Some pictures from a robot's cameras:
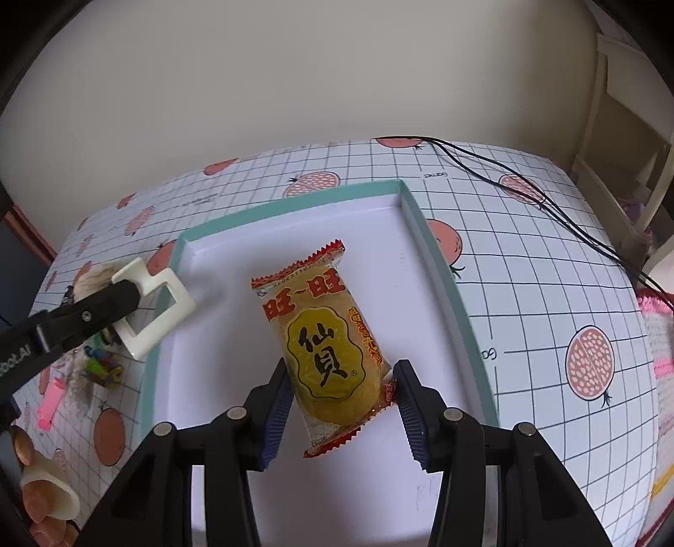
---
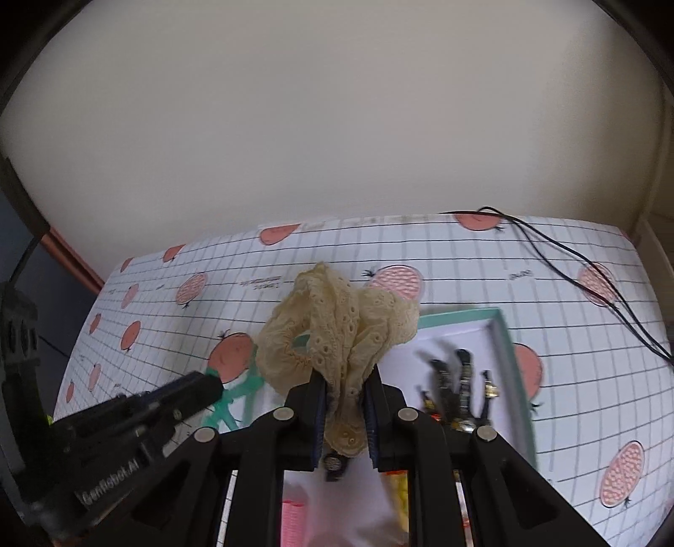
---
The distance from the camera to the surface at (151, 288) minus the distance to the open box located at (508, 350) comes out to 26 cm.
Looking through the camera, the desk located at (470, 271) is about 25 cm away.
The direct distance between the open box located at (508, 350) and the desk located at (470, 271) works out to 10 cm.
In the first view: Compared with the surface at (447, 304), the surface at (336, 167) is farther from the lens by 13 cm.
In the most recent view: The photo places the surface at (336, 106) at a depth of 27 cm.
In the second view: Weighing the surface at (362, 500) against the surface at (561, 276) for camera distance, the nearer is the surface at (362, 500).
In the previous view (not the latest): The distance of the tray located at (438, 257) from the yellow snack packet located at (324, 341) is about 11 cm.
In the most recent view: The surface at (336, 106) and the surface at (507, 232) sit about 27 cm from each other.
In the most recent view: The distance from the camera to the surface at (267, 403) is 23 cm.
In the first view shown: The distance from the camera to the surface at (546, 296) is 17 cm.
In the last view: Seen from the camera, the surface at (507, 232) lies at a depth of 27 cm.
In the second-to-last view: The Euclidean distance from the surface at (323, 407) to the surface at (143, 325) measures 23 cm.
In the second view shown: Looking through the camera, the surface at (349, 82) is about 24 cm away.
